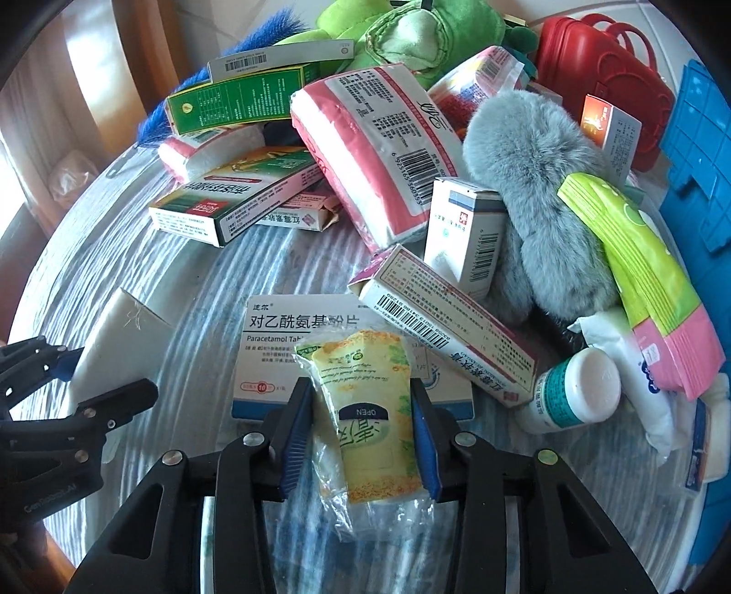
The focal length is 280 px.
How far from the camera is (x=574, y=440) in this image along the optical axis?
122 mm

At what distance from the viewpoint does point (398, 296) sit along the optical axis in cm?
11.7

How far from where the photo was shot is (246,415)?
123mm

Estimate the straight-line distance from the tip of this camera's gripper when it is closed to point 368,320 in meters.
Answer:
0.04

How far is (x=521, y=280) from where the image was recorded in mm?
128

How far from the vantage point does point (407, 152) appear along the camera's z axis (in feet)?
0.44

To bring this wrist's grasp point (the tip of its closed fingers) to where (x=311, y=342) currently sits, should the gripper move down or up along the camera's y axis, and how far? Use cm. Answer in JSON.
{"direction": "up", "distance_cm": 2.3}

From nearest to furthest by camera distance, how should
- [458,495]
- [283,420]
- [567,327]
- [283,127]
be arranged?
[458,495]
[283,420]
[567,327]
[283,127]

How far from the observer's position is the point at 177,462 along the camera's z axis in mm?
61

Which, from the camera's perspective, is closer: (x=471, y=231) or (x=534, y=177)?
(x=534, y=177)

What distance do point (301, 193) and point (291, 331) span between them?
11.4cm

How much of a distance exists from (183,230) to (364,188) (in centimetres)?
11.9

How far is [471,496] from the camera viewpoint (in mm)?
54

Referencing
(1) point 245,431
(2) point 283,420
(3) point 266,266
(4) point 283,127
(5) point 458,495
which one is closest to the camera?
(5) point 458,495

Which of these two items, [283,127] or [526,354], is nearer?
[526,354]

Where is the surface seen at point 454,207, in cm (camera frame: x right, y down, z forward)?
(4.5, -5.0, 12.2)

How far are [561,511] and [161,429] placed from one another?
0.20 meters

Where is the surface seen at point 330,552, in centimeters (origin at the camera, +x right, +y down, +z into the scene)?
(-1.5, 12.1, 10.3)

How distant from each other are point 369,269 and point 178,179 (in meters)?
0.27

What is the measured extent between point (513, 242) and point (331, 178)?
0.11 meters

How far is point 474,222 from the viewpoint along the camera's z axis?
0.12 meters

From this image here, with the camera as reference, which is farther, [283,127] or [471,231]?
[283,127]

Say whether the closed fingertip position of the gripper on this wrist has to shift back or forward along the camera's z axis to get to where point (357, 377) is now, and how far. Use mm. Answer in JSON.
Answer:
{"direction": "back", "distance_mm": 20}

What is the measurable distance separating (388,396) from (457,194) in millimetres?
95

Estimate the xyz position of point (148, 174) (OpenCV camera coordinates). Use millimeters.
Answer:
(-304, -198, 283)

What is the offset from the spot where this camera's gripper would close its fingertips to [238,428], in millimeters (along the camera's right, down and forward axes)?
(-68, 28, 7)

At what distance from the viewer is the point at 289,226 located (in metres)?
0.20
